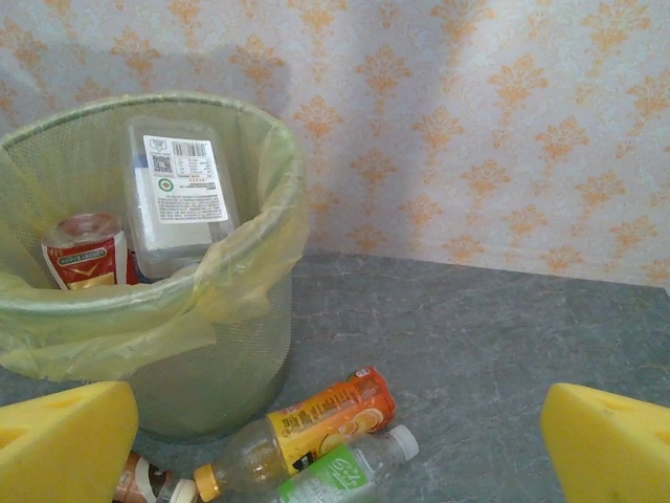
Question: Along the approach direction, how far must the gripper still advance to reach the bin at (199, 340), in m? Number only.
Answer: 0.145

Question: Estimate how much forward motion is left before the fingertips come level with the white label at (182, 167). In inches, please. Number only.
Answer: 11.5

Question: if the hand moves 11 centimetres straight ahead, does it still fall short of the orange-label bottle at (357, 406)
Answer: Yes.

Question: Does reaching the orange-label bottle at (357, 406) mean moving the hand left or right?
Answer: right

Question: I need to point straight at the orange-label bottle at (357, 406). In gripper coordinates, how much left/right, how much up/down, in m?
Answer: right: 0.018; down: 0.251

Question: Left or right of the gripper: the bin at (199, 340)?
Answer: left

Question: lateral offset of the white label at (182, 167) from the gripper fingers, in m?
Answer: left: 0.141

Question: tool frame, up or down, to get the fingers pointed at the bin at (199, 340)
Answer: down

